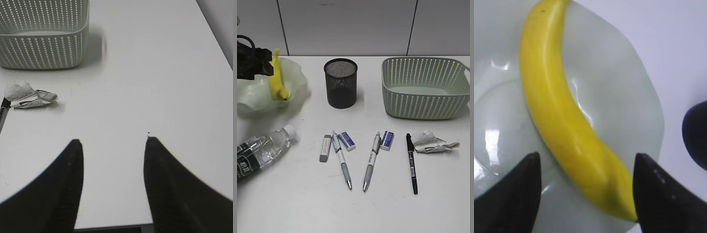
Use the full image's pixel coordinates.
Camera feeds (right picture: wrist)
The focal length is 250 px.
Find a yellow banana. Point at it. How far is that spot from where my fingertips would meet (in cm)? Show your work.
Where the fingertips would meet: pixel (587, 177), depth ≈ 12.0 cm
Yellow banana: pixel (556, 108), depth ≈ 19.2 cm
Forward = object depth - fingertip depth = 19.2 - 12.0 = 7.2 cm
Right of the fingertips ≈ -2.2 cm
Down from the fingertips ≈ -3.1 cm
Distance = √(forward² + right² + down²) = √(7.2² + (-2.2)² + (-3.1)²) = 8.1 cm
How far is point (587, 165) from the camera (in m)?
0.181
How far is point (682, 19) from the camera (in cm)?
31.3
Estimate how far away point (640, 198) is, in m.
0.107
